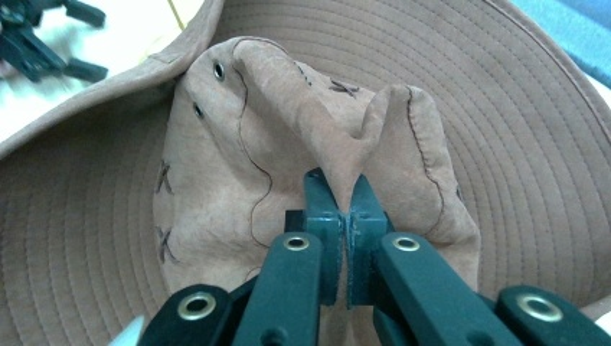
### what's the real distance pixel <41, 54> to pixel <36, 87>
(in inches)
3 in

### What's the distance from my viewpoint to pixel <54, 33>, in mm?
409 mm

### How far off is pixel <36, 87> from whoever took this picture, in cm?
39 cm

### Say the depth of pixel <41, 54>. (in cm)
34 cm

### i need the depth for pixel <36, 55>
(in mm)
336 mm

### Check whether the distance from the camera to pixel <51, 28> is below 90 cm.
Yes

